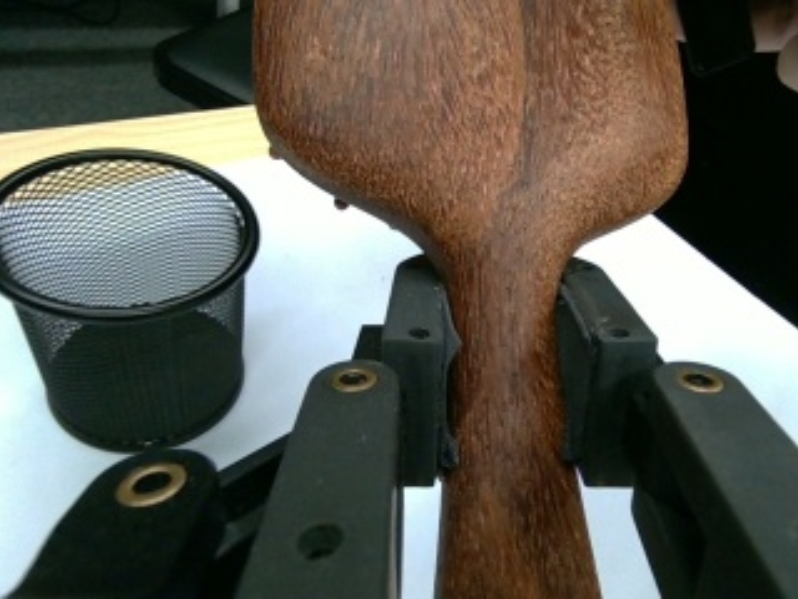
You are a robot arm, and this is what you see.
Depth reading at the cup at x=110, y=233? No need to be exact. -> 22 centimetres
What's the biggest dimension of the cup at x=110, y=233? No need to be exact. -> 12 centimetres
